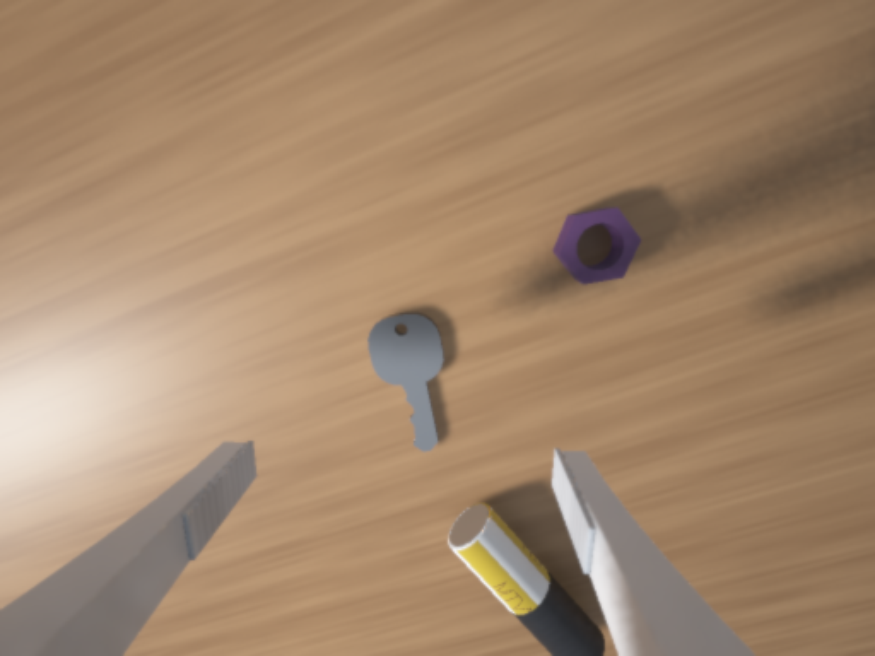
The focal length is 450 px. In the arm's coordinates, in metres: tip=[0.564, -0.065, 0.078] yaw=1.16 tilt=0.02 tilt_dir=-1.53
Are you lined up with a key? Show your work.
Key: pixel (411, 366)
Going straight down, the gripper lands at: (421, 384)
Offset right in the picture ≈ -0.004 m
Offset up in the picture ≈ 0.006 m
Picture right, in the arm's axes = (cos(yaw), sin(yaw)) = (cos(1.16), sin(1.16)) = (0.399, 0.917)
Picture up, in the arm's axes = (-sin(yaw), cos(yaw)) = (-0.917, 0.399)
Move = offset right × picture right + offset up × picture up = -0.004 × (0.399, 0.917) + 0.006 × (-0.917, 0.399) = (-0.007, -0.001) m
Goal = tip + move = (0.564, -0.065) + (-0.007, -0.001) = (0.557, -0.066) m
Distance to move = √((-0.007)² + (-0.001)²) = 0.007 m
Lined up (within 0.02 m)? 0.007 < 0.02, so yes
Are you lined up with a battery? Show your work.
Battery: pixel (523, 583)
Going straight down, the gripper lands at: (421, 384)
Offset right in the picture ≈ 0.034 m
Offset up in the picture ≈ -0.061 m
Picture right, in the arm's axes = (cos(yaw), sin(yaw)) = (cos(1.16), sin(1.16)) = (0.399, 0.917)
Picture up, in the arm's axes = (-sin(yaw), cos(yaw)) = (-0.917, 0.399)
Move = offset right × picture right + offset up × picture up = 0.034 × (0.399, 0.917) + (-0.061) × (-0.917, 0.399) = (0.070, 0.007) m
Goal = tip + move = (0.564, -0.065) + (0.070, 0.007) = (0.634, -0.058) m
Distance to move = √(0.070² + 0.007²) = 0.070 m
Lined up (within 0.02 m)? 0.070 ≥ 0.02, so no
